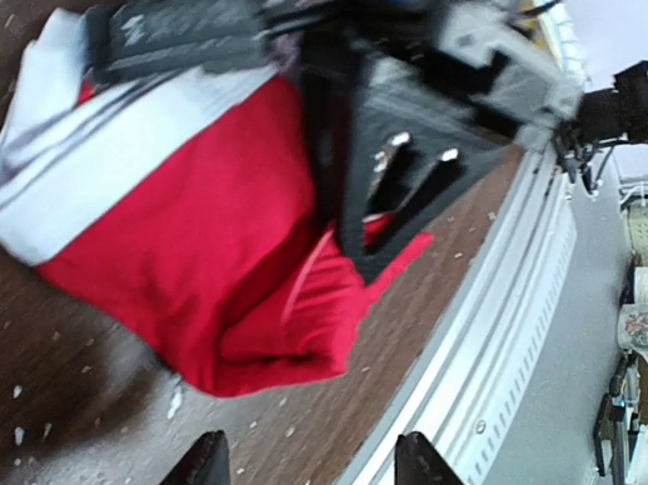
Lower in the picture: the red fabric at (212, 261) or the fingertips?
the fingertips
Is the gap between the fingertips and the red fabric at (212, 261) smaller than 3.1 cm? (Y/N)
N
